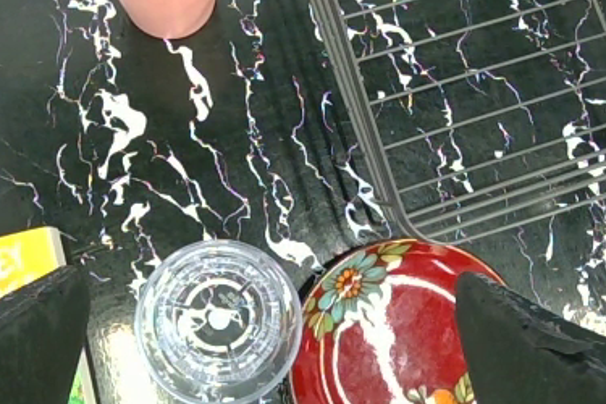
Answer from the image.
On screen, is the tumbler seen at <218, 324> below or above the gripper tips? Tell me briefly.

In the image, the tumbler seen at <218, 324> is below the gripper tips.

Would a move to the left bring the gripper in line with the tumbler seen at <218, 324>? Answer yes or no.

yes

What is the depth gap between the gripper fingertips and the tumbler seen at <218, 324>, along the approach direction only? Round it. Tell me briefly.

The along-axis distance from the fingertips to the tumbler seen at <218, 324> works out to 0.12m.

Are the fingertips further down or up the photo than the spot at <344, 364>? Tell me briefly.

In the photo, the fingertips appear further up.

